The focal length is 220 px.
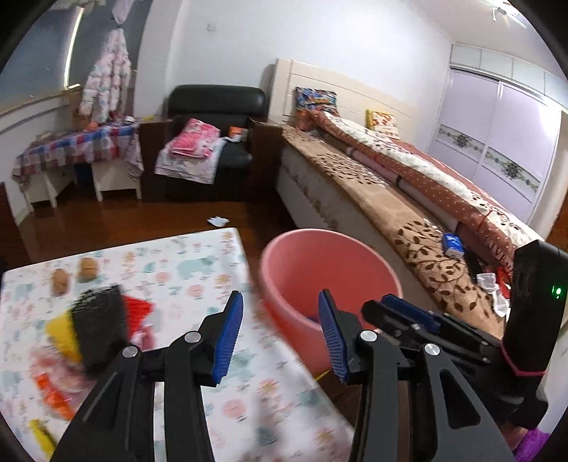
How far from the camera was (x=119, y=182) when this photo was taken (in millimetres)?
1173

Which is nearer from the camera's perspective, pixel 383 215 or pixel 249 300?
pixel 249 300

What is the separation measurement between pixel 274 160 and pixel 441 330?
53.03 inches

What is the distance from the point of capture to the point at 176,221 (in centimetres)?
118.9

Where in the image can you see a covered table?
[78, 149]

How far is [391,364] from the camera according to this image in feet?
0.200

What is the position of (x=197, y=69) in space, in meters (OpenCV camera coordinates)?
(-0.717, -1.460, 1.330)

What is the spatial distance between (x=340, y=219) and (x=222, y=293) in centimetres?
59.3

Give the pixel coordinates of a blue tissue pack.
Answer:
(453, 245)

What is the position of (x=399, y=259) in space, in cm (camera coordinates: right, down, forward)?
(30.4, 4.7, 51.1)

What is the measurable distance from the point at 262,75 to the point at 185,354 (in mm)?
2094

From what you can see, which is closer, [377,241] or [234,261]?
[234,261]

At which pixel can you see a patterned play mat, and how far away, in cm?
(199,270), 31.4 cm

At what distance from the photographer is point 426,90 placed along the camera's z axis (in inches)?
70.53

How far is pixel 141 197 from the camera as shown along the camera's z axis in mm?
1276

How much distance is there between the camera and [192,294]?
0.279 metres

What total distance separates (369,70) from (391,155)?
1.597m

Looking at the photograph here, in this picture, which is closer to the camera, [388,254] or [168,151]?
[388,254]

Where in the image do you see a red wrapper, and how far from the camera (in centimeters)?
[140, 309], 19.9 centimeters

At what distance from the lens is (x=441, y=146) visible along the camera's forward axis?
7.228ft

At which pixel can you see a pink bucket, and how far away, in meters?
(330, 270), 0.428 meters

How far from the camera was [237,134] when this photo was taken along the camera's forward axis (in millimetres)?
1414

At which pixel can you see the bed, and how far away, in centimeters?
(408, 220), 56.8 centimeters
